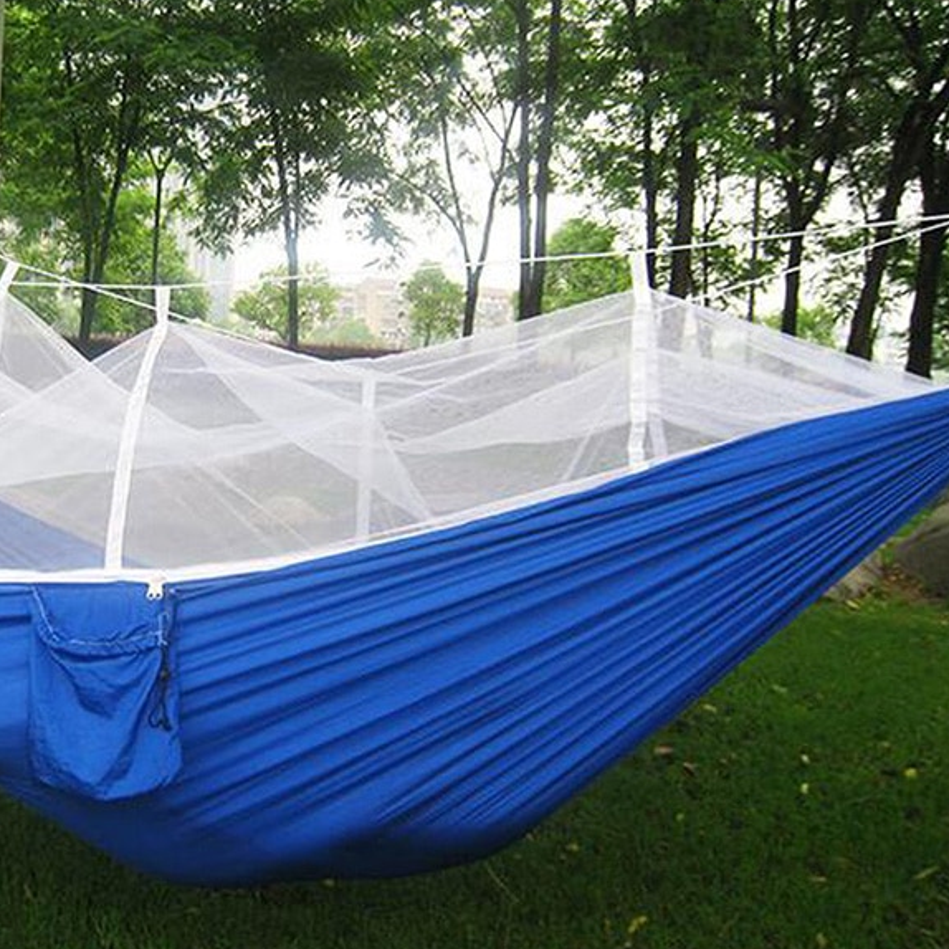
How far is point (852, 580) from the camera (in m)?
6.119
